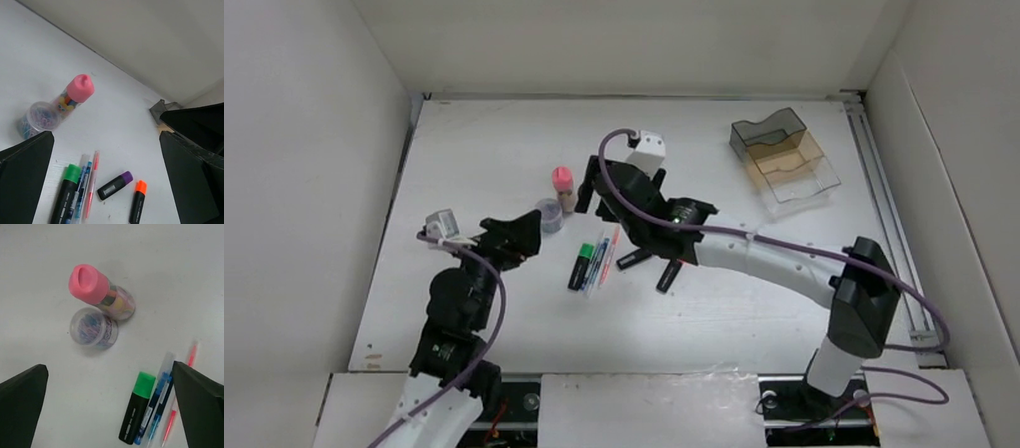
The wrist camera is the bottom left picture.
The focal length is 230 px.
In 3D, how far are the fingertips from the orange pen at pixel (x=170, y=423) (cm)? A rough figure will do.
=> around 21 centimeters
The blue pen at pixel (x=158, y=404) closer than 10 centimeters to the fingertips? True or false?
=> false
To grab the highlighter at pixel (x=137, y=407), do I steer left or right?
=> right
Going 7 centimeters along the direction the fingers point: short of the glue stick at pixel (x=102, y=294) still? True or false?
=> true
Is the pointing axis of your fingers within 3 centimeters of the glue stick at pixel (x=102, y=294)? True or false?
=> false
